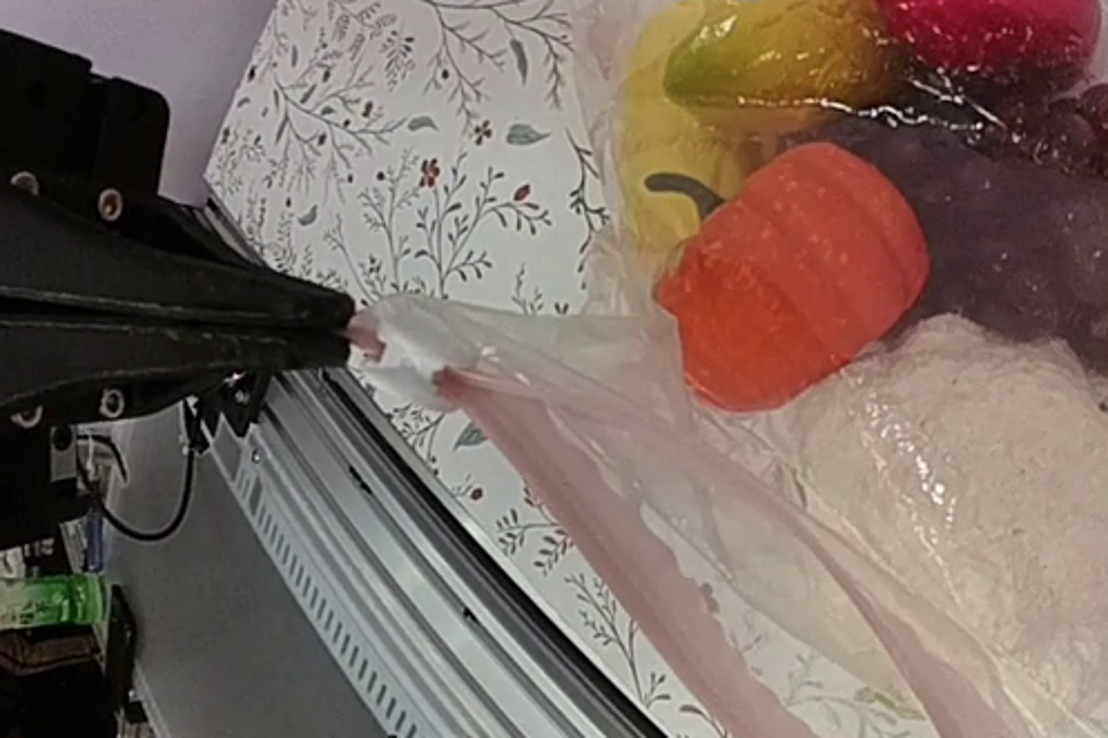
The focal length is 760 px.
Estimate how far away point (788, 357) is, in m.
0.207
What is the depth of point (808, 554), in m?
0.266
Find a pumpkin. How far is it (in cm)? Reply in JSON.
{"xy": [808, 266], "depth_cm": 19.6}
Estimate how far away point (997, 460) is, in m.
0.219
